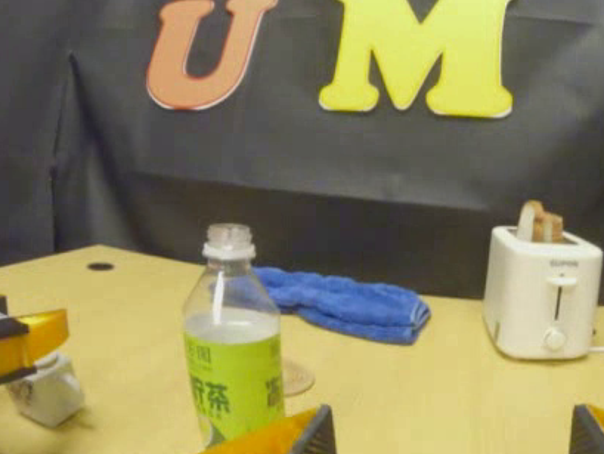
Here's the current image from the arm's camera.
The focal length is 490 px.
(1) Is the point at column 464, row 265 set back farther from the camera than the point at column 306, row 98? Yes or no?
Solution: no
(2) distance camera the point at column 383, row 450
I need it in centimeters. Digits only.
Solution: 35.9
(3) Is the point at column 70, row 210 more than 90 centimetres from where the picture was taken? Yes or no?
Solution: yes
